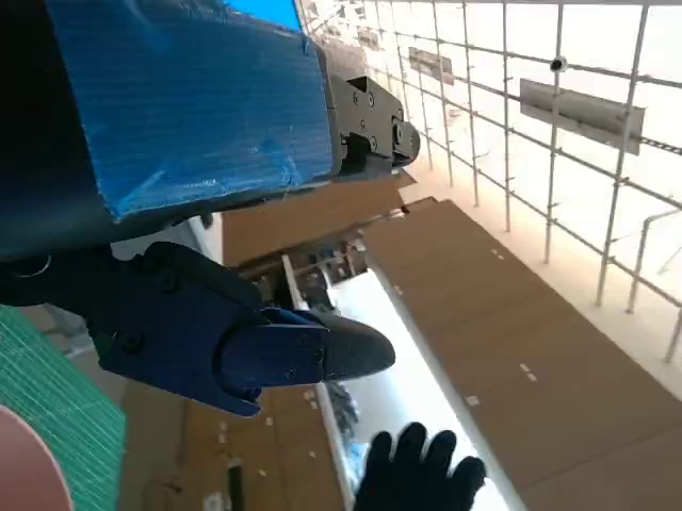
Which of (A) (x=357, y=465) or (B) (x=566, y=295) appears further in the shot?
(B) (x=566, y=295)

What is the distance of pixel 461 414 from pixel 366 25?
206.43 inches

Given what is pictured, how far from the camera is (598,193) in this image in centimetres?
300.0

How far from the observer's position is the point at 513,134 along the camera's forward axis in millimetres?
3711

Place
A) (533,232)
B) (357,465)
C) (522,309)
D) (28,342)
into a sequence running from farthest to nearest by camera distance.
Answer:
(533,232) → (522,309) → (357,465) → (28,342)

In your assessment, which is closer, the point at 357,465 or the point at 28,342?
the point at 28,342

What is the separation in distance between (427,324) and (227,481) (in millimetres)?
1484

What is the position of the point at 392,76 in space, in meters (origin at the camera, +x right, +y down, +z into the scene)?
(0.695, -2.388, 5.455)

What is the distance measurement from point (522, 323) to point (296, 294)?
63.89 inches

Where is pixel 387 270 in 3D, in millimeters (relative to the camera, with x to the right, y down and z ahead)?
(376, 101, 3309)

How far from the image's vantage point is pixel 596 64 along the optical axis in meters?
2.62

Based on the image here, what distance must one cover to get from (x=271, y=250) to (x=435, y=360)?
7.596ft

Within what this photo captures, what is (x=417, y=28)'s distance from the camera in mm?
4608

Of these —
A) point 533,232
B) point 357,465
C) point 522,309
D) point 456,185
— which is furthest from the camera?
point 456,185

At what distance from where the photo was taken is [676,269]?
262.6 cm

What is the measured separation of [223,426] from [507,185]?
323.0cm

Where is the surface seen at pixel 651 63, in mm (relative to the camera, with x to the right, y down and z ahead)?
(1724, -1078, 2288)

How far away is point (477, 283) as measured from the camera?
292.7cm

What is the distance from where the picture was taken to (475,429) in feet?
6.76

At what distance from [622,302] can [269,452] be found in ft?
8.68

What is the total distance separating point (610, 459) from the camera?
1.76 m

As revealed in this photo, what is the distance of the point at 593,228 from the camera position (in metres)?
3.15
